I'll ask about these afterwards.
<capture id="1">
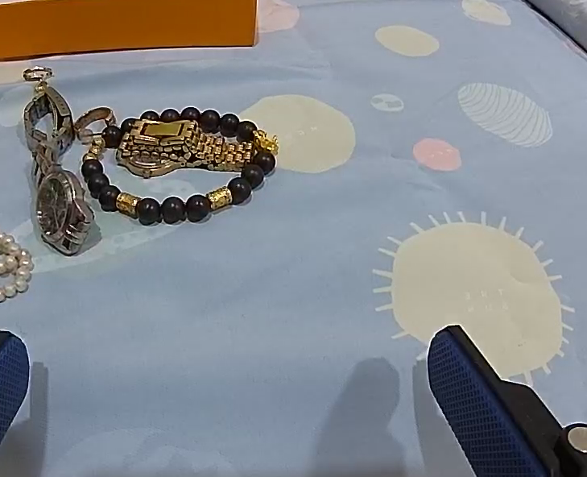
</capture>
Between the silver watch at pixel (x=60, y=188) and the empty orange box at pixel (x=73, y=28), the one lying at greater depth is the empty orange box.
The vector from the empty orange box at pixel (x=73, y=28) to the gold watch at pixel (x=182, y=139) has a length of 10.3 cm.
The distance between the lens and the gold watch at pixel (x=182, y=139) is 17.1 cm.
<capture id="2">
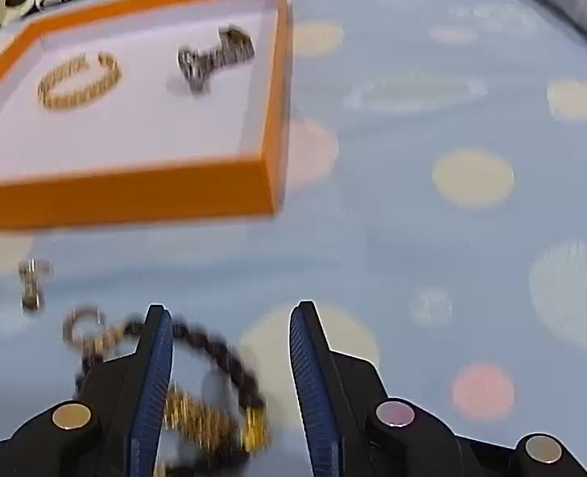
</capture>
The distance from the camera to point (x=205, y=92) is 27.3 cm.
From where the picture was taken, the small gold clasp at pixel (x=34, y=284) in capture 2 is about 19.0 cm away.
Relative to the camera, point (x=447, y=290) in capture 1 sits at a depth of 15.5 cm.
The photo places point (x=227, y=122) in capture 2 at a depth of 25.0 cm.
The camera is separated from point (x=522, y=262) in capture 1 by 16.4 cm.
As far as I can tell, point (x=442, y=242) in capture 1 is 16.7 cm from the camera.
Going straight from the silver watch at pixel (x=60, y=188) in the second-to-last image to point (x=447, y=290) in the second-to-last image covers 12.8 cm.
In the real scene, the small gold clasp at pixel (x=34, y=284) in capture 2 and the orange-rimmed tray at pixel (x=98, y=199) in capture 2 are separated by 4.6 cm, point to point.
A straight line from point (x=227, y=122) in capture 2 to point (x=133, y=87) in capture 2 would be 8.4 cm long.
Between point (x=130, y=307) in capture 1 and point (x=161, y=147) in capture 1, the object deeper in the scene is point (x=161, y=147) in capture 1.
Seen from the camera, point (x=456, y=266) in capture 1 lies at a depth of 16.1 cm.
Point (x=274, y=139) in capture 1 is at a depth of 18.6 cm.
